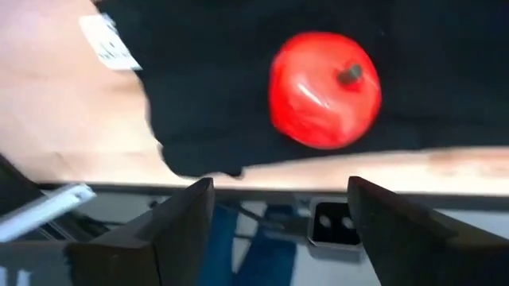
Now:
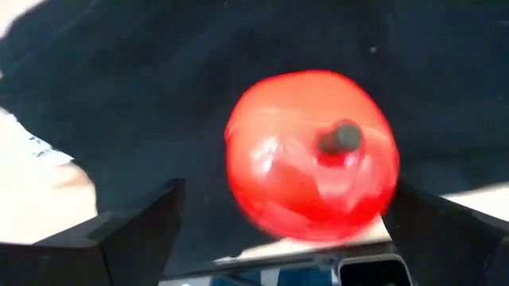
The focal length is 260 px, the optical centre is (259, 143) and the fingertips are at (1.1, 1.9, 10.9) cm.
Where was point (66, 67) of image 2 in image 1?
out of view
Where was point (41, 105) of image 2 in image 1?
[139, 12]
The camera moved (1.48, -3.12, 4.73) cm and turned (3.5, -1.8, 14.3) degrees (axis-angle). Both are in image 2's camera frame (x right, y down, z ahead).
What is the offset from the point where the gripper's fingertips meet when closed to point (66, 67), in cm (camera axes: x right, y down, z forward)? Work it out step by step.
Same point in image 1: out of view, so can't triangulate
Depth ≈ 10.9 cm
Right of the camera ≈ -8.2 cm
Down from the camera ≈ -3.3 cm
Offset = (right, down, depth) − fingertips = (-8.2, -3.3, 10.9) − (1.1, 1.9, 10.9) = (-9.3, -5.2, 0.0) cm
Between the fingers? no
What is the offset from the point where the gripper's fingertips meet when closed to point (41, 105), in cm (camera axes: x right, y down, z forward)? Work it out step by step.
Same point in image 1: (139, 12)
Lens distortion: small
Without the rotation = (139, 12) rotated by (-3.5, 1.8, -14.3) degrees = (126, 64)
Disparity in x = 126 − 41 = 85 px
Pixels from centre = 126 − 259 = -133 px
Depth = (focal length × move right − pixels from centre × move ahead) ÷ disparity = (260 × 1.48 − (-133) × 4.73) ÷ 85 = (384.8 − (-629.09)) ÷ 85 = 1013.89 ÷ 85 = 11.9 cm
Right of the camera = (x − centre x) × depth ÷ focal length = (41 − 259) × 11.9 ÷ 260 = -10.0 cm
Down from the camera = (y − centre y) × depth ÷ focal length = (105 − 143) × 11.9 ÷ 260 = -1.7 cm
Offset = (right, down, depth) − fingertips = (-10.0, -1.7, 11.9) − (1.1, 1.9, 10.9) = (-11.1, -3.6, 1.0) cm
Between the fingers? no
